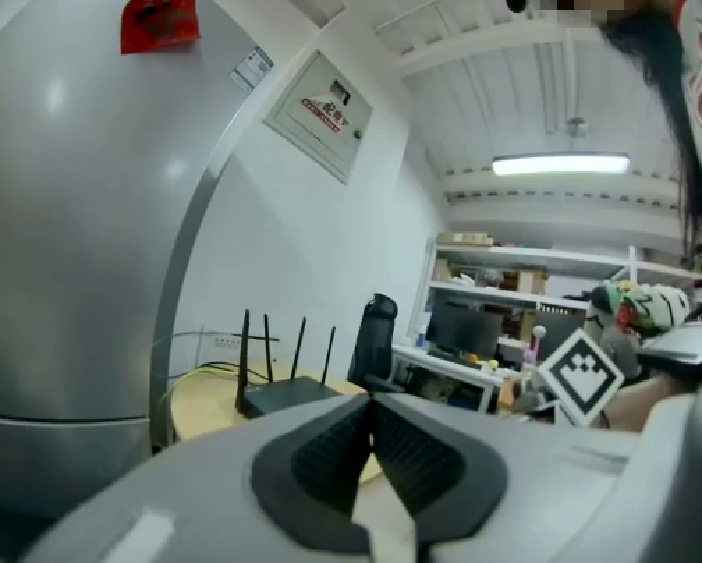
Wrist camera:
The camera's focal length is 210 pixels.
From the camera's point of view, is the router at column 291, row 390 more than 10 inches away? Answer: yep
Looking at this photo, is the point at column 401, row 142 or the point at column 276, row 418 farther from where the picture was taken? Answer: The point at column 401, row 142 lies farther out.
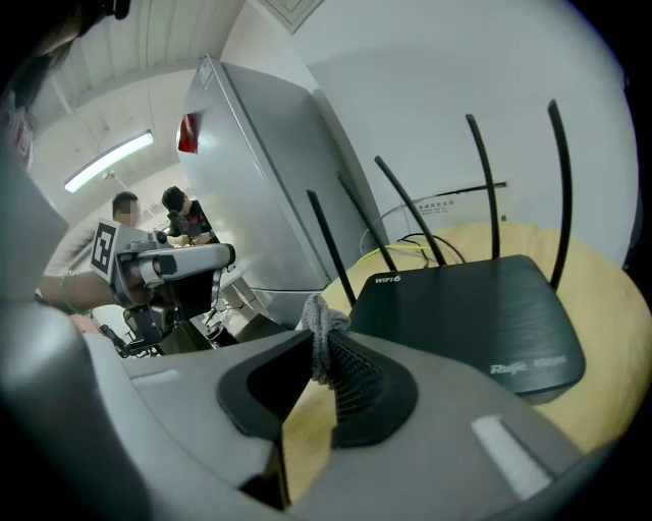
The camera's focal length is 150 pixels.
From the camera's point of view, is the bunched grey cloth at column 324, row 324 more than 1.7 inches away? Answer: yep
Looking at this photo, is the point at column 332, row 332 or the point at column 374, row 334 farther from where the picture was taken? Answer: The point at column 374, row 334 lies farther out.
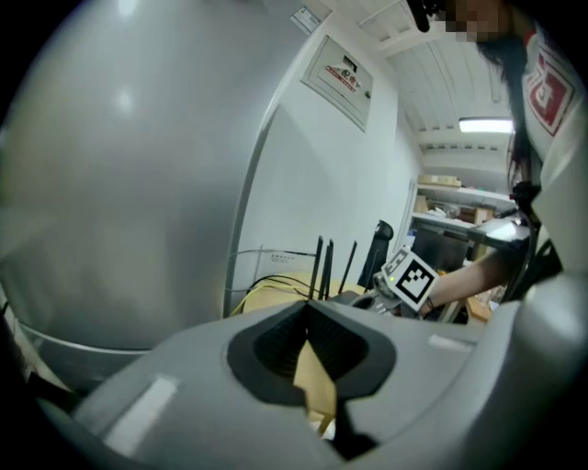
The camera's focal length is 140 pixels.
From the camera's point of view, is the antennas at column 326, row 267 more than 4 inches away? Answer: yep
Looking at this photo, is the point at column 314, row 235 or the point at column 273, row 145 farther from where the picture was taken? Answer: The point at column 314, row 235 lies farther out.
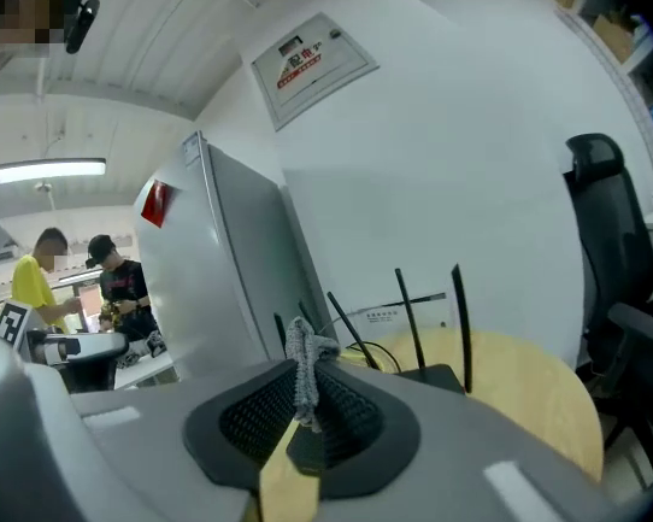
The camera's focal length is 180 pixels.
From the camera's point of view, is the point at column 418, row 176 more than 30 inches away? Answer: nope
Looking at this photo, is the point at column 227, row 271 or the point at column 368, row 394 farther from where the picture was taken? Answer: The point at column 227, row 271 lies farther out.
